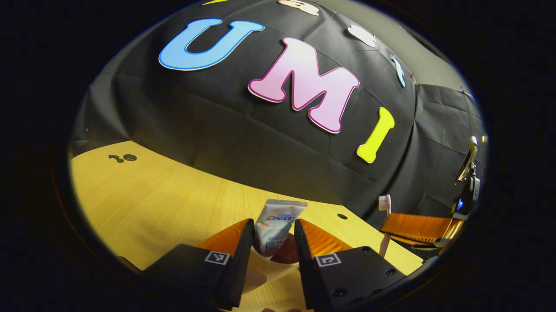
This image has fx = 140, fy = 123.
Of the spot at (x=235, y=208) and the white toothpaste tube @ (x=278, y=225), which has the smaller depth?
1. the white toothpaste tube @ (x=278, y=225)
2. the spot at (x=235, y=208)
1. the white toothpaste tube @ (x=278, y=225)

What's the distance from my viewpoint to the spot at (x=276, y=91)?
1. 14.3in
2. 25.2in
1. 14.3in

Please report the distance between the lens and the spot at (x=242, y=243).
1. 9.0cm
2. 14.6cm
1. 9.0cm

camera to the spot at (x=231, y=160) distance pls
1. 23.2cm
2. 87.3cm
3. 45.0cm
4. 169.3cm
3. 45.0cm

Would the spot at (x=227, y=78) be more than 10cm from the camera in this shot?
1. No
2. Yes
2. Yes

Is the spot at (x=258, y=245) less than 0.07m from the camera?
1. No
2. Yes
1. No

